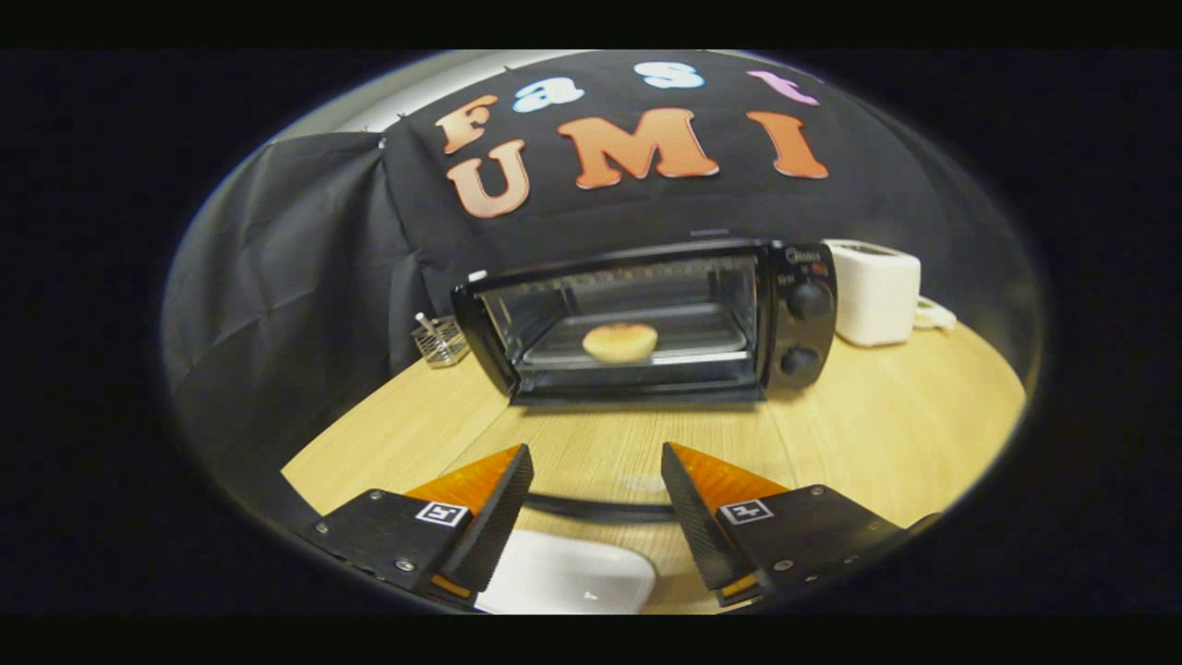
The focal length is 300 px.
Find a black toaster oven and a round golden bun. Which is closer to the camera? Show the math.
Black toaster oven: at (646, 315), depth ≈ 41.8 cm
Round golden bun: at (621, 341), depth ≈ 27.5 cm
Depths: 27.5 < 41.8
Answer: round golden bun
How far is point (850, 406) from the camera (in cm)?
20.6
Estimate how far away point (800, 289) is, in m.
0.189
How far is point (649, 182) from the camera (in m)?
0.634
